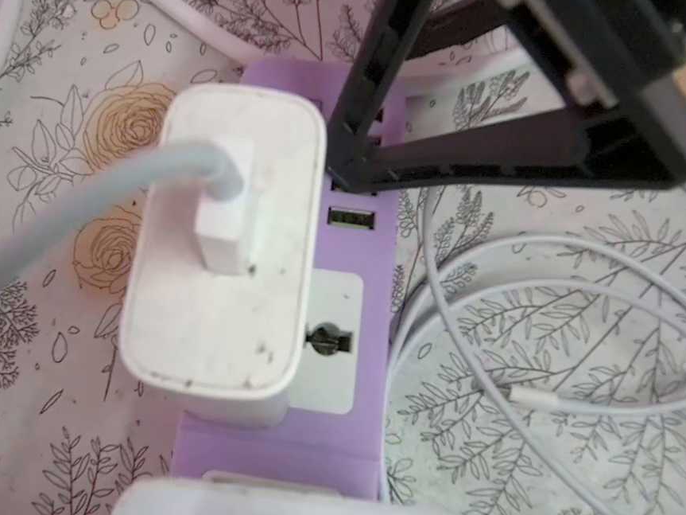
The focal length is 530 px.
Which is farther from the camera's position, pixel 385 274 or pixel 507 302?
pixel 507 302

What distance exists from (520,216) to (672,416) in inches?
2.76

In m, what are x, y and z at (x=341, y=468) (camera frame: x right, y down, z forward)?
(-0.001, 0.041, 0.111)

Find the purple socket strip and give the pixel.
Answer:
(276, 450)

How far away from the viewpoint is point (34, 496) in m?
0.140

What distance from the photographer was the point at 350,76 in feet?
0.397

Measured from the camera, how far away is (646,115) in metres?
0.095

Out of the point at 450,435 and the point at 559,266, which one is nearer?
the point at 450,435

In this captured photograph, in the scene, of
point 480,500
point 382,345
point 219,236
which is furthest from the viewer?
point 480,500

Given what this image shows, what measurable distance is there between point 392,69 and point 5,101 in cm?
14.4

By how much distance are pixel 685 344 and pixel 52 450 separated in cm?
19.2

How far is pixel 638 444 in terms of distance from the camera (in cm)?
16.4

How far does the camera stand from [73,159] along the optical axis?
174 mm

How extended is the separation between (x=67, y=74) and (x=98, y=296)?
0.080 m

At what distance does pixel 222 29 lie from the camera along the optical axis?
19.4cm

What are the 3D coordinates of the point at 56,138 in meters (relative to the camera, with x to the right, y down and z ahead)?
(-0.100, -0.038, 0.176)

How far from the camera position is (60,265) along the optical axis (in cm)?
16.2

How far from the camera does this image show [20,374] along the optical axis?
0.150 meters
